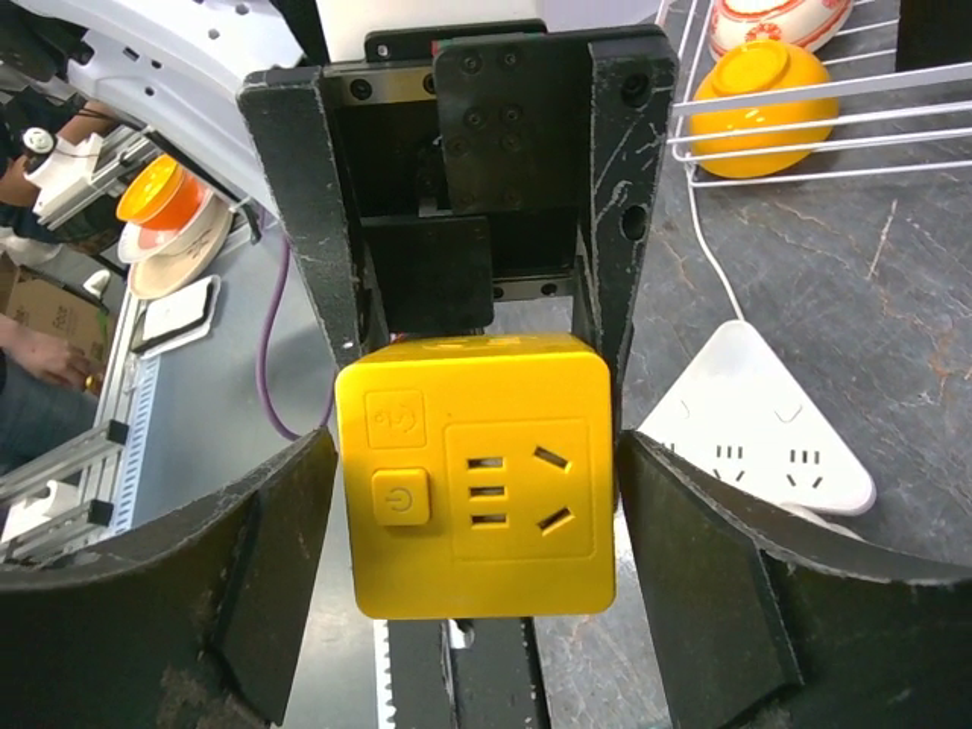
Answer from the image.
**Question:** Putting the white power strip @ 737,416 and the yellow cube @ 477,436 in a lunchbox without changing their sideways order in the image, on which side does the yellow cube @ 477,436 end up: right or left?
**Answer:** left

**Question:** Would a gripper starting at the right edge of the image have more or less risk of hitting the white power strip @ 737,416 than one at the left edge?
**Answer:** more

